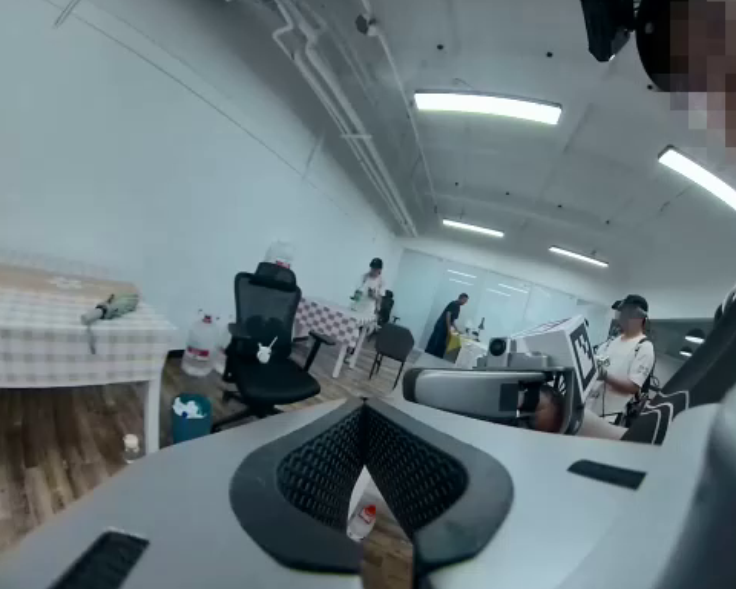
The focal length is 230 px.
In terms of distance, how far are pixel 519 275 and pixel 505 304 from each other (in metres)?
0.753

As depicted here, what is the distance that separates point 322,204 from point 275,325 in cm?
201.6

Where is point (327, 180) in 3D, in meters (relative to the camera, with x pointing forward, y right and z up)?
(2.899, -0.551, 1.553)

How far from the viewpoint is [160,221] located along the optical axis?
130.4cm

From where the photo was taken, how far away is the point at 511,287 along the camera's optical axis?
478.1cm

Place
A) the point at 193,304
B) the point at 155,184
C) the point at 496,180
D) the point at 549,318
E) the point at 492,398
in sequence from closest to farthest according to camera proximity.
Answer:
the point at 492,398, the point at 155,184, the point at 193,304, the point at 496,180, the point at 549,318

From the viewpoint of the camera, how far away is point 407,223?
489.7 cm

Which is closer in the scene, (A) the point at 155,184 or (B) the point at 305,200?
(A) the point at 155,184

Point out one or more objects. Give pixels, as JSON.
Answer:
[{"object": "umbrella", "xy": [111, 304]}]

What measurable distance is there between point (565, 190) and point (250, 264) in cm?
500.2

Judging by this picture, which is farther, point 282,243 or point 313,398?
point 282,243

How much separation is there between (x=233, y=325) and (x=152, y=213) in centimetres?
111.0

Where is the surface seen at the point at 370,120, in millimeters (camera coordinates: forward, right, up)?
(2676, 41, 2373)

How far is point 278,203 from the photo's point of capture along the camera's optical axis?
2303 mm

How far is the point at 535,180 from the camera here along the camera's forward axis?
3.225 metres

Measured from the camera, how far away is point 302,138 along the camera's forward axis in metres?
2.287

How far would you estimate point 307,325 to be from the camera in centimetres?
270.6

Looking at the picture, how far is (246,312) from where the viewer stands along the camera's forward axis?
143.7 cm
